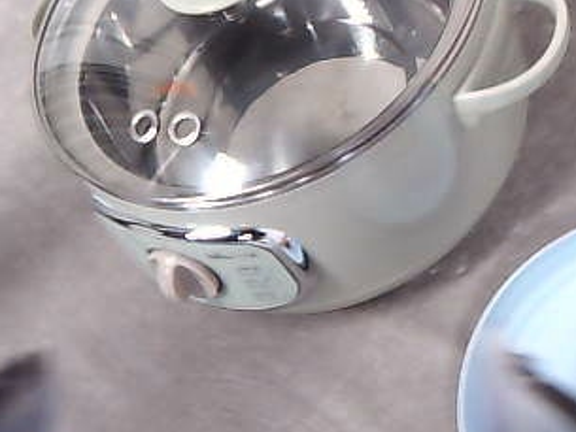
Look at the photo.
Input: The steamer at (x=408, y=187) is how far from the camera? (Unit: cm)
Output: 38.9 centimetres.
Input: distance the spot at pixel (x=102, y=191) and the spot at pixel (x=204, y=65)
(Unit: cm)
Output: 14.8 centimetres.
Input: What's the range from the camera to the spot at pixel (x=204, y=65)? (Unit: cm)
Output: 52.4 centimetres.
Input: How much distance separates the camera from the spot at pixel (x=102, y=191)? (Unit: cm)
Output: 40.6 centimetres.
